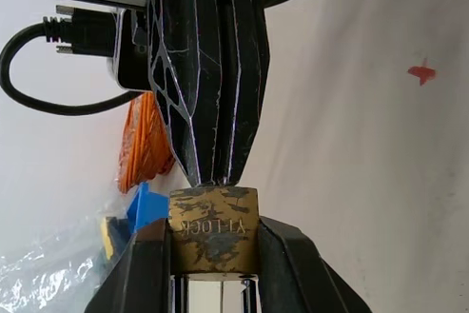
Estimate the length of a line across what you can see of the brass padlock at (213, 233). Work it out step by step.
True span: about 2.2 cm
Edge pixels: (213, 272), (214, 186)
Apparent span = sqrt((214 - 213)^2 + (272 - 186)^2) = 86 px
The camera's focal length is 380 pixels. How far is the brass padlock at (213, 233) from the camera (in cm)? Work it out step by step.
Distance from the camera = focal length * true span / apparent span = 380 * 2.2 / 86 = 9.7 cm
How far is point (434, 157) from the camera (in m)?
0.14
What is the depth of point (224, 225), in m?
0.10
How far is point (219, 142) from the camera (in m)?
0.10
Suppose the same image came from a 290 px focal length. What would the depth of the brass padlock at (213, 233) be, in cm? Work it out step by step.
Distance from the camera = focal length * true span / apparent span = 290 * 2.2 / 86 = 7.4 cm
